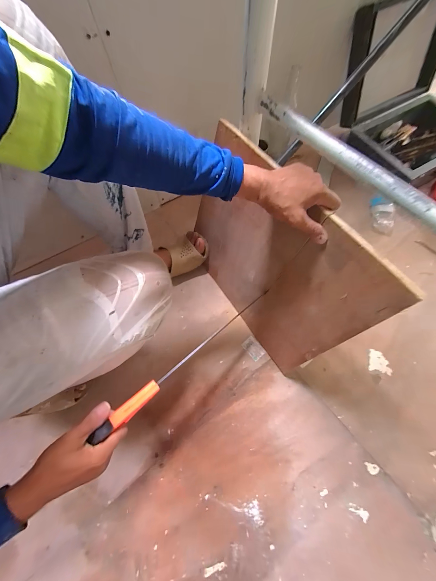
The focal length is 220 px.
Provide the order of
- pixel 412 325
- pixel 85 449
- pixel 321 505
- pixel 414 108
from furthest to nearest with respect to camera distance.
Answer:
pixel 414 108, pixel 412 325, pixel 321 505, pixel 85 449

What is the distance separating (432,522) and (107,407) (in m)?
0.719

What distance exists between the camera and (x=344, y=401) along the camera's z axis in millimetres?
552

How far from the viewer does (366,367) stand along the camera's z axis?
583mm

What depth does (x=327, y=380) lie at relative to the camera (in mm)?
568

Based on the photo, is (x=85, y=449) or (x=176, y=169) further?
(x=85, y=449)

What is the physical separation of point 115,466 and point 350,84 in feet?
3.185

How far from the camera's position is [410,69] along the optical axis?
786 millimetres

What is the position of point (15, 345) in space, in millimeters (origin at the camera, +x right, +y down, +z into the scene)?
(-252, 68, 268)

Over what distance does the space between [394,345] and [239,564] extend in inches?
24.59

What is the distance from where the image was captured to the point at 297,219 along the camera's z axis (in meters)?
0.330

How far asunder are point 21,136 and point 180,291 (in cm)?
51.1

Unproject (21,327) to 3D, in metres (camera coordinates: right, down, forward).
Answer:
(-0.248, 0.047, 0.273)

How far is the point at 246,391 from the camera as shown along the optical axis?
1.866 feet

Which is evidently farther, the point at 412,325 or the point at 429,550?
the point at 412,325

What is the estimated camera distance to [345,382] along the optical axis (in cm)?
56.9

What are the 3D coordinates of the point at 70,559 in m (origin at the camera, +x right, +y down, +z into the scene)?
(-0.315, 0.572, 0.461)

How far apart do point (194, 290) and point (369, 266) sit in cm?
47.0

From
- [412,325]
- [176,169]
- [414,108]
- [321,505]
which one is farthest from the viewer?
[414,108]

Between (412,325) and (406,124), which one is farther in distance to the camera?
(406,124)

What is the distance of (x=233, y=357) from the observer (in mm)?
601

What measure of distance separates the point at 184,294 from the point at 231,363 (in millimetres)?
249

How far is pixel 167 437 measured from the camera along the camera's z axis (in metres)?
0.530
